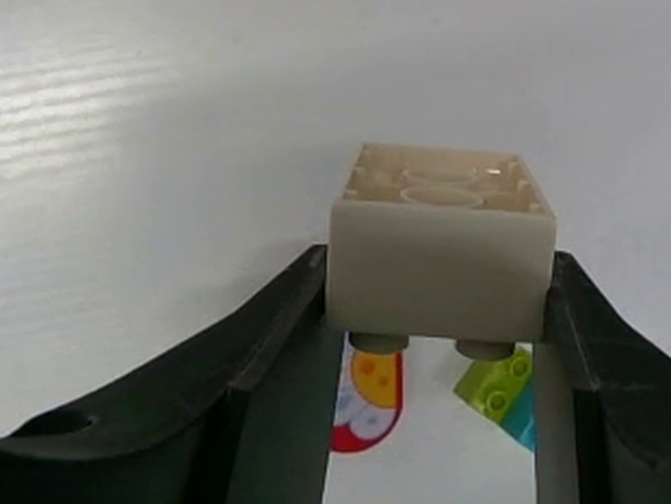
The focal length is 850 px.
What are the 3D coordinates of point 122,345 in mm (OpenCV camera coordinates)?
(-76, 33, 327)

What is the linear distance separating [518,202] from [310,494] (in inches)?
2.02

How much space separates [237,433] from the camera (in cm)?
8.6

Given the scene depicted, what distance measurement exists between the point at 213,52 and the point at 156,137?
3.7 centimetres

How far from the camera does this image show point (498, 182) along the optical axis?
0.448 feet

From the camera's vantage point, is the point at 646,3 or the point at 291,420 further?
the point at 646,3

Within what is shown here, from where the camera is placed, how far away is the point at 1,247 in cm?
31.4

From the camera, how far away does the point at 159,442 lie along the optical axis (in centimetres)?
7.0

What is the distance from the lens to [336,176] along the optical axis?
1.098 ft

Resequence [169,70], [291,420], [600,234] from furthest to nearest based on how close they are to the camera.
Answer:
[600,234]
[169,70]
[291,420]

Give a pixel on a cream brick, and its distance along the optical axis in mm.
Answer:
[442, 239], 121 mm

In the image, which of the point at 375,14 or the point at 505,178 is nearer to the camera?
the point at 505,178

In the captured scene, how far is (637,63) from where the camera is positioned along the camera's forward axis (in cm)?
35.4

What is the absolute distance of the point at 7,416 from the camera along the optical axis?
323 millimetres

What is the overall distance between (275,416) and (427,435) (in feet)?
0.873

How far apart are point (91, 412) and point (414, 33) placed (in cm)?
27.4

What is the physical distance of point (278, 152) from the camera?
0.329 metres

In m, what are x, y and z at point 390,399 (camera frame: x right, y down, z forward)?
(0.021, 0.054, 0.319)
